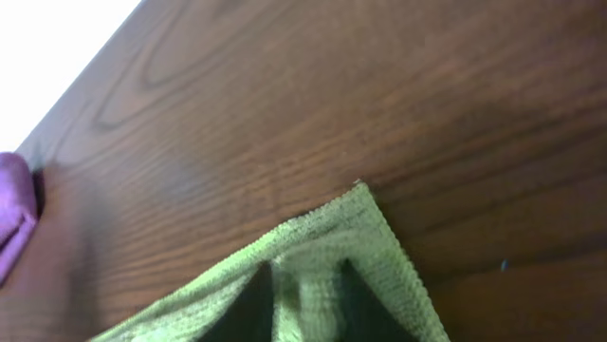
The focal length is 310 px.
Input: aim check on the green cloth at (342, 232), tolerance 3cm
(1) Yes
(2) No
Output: (1) Yes
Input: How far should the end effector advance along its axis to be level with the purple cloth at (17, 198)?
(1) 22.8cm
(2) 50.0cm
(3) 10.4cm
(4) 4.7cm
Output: (1) 22.8cm
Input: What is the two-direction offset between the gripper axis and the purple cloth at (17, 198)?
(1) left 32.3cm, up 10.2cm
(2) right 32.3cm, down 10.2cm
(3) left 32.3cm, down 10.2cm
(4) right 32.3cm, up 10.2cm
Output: (3) left 32.3cm, down 10.2cm
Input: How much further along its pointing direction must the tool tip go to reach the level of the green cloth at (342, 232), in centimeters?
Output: 2.8cm
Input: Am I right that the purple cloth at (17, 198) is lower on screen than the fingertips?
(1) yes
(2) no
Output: (2) no
